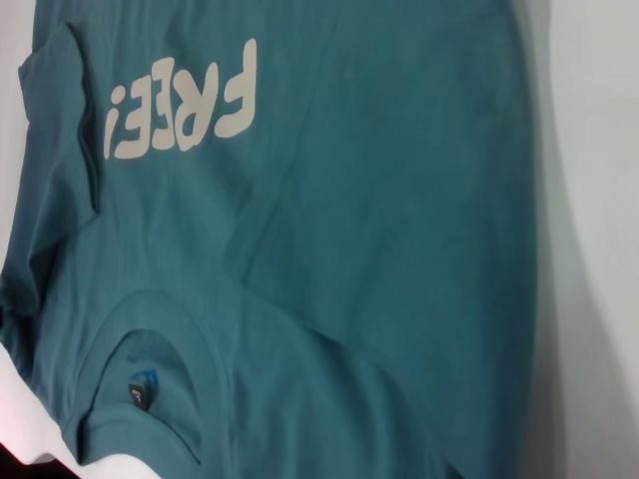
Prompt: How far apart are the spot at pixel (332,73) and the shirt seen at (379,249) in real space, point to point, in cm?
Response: Approximately 8.4 centimeters.

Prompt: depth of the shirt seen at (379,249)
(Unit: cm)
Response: Approximately 23.2 centimeters.

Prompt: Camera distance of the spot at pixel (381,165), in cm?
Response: The depth is 23.7 centimeters.

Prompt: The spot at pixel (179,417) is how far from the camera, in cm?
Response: It's 33.2 centimeters away.

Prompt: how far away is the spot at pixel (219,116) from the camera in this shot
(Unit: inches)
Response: About 12.9 inches.

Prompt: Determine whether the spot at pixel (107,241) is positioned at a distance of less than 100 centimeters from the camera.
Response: yes

